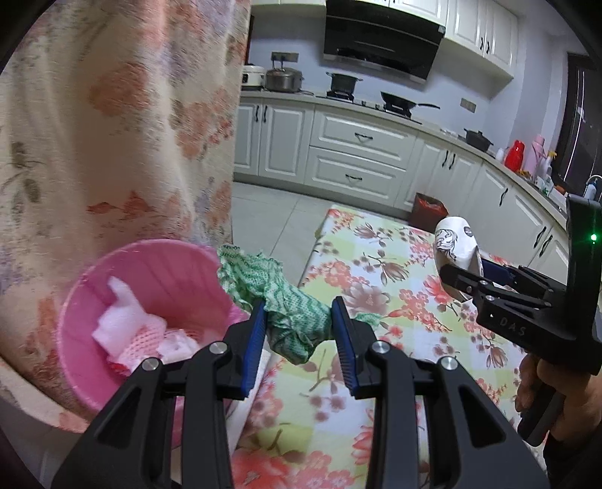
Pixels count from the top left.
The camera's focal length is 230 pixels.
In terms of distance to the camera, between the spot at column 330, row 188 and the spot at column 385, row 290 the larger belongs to the spot at column 330, row 188.
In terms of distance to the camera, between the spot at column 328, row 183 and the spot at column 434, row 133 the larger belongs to the spot at column 328, row 183.
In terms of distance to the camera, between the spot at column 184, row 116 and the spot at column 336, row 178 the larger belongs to the spot at column 336, row 178.
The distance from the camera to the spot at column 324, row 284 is 1.2 feet.
